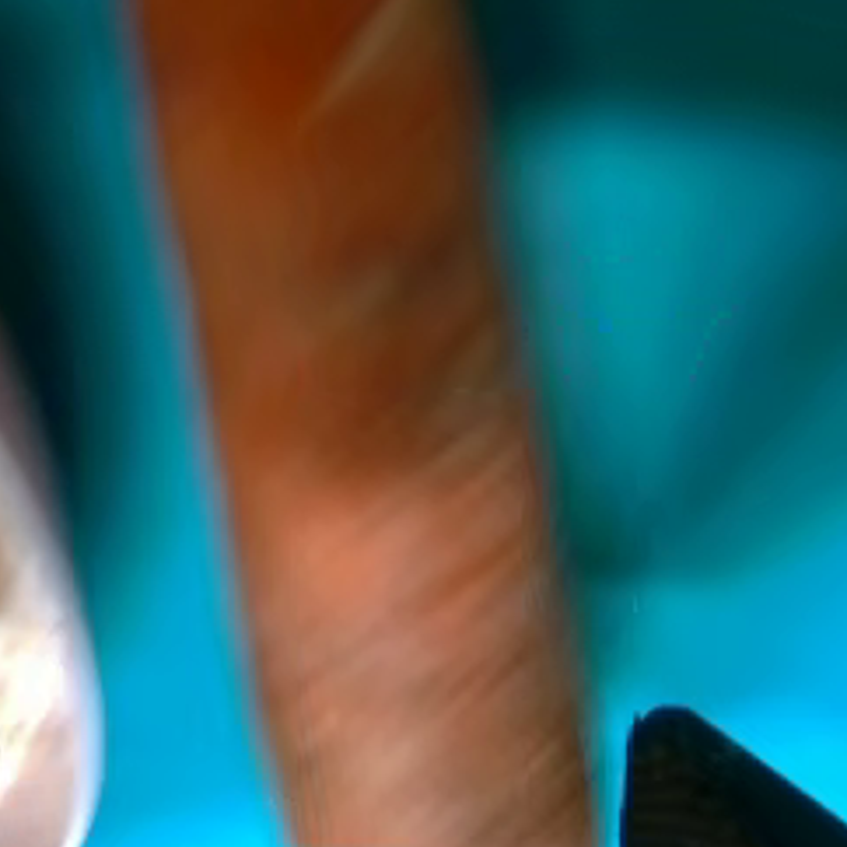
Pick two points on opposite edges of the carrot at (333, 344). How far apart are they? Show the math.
Actual size ≈ 2.3 cm
Edges: (203, 367), (510, 313)
Apparent size = √((510 - 203)² + (367 - 313)²) = 312 px
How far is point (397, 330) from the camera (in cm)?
7.9
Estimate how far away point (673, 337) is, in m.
0.091
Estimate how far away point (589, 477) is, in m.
0.102
